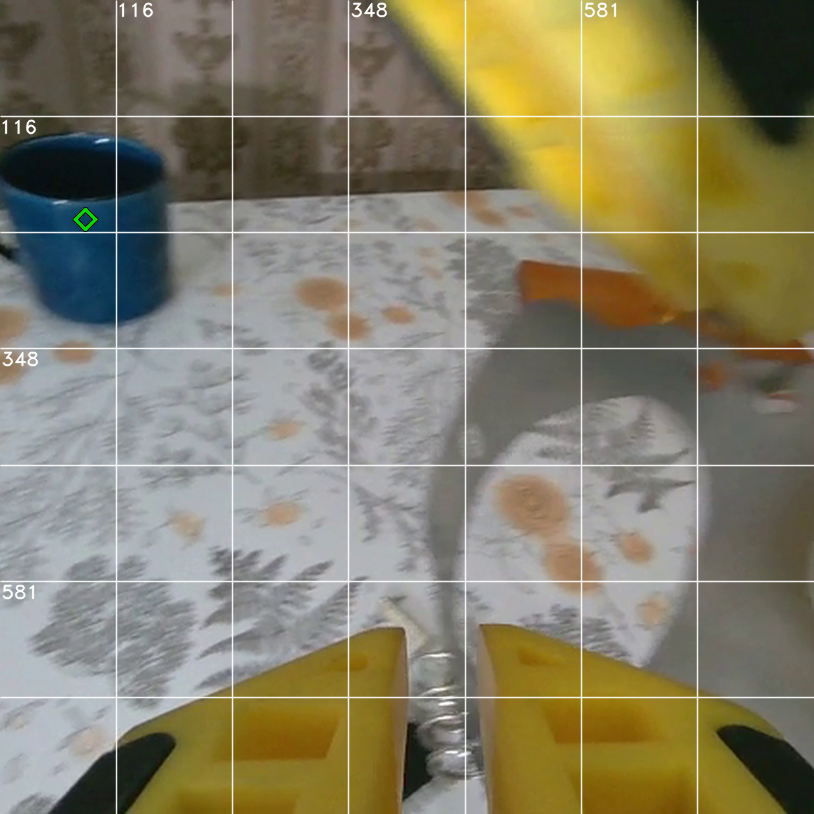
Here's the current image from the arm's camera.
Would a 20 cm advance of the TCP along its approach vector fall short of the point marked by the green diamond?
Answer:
yes
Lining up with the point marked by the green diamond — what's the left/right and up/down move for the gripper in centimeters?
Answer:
18.6 cm to the left and 1.4 cm up should do it.
